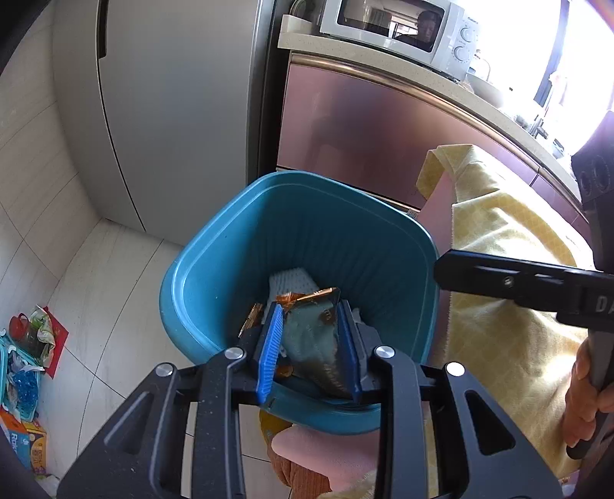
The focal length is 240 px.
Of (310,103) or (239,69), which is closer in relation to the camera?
(239,69)

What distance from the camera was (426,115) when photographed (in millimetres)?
417

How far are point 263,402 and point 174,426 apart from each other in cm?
3.2

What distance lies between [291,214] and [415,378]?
0.692ft

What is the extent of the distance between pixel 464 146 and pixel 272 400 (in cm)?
42.8

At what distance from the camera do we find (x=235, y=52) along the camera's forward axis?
0.314m

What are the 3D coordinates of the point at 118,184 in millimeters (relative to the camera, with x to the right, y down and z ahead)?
(-721, -240, 651)

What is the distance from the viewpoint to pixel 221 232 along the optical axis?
18.7cm

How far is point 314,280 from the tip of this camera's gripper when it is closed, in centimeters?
16.9

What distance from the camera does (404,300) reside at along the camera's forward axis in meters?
0.219

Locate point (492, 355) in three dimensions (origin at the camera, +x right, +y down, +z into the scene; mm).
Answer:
(105, 61, 95)

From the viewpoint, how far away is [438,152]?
13.85 inches

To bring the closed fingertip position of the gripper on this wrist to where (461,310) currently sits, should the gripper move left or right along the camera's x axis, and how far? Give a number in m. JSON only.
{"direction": "right", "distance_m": 0.107}

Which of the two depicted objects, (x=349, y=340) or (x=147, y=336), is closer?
(x=349, y=340)

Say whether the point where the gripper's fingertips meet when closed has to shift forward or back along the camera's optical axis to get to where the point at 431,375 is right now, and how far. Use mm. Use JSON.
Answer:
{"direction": "back", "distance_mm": 58}

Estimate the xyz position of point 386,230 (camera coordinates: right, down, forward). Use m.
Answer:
(0.077, -0.018, 0.227)

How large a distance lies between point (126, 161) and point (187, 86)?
0.385 metres

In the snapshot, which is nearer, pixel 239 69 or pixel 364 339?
pixel 364 339

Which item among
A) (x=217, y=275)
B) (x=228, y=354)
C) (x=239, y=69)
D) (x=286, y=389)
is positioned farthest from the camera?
(x=239, y=69)

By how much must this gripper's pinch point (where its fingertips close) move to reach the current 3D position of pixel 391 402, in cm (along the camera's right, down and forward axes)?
(2.4, 0.9, -7.6)

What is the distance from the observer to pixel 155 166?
0.563 meters

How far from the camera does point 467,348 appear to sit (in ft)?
0.374

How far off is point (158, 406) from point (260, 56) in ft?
1.724

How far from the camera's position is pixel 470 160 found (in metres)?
0.262

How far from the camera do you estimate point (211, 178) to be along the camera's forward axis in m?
0.571

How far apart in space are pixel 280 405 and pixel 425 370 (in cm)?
7.7

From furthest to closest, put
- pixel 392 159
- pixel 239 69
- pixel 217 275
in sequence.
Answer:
pixel 392 159 > pixel 239 69 > pixel 217 275
